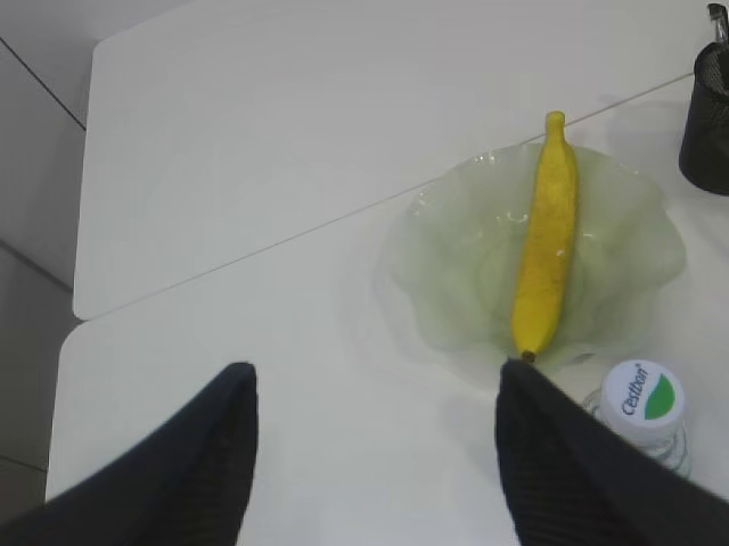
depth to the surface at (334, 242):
22 in
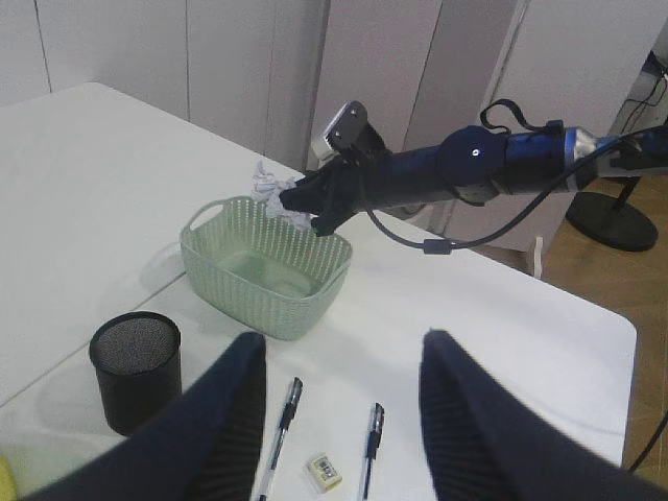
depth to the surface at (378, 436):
22 in
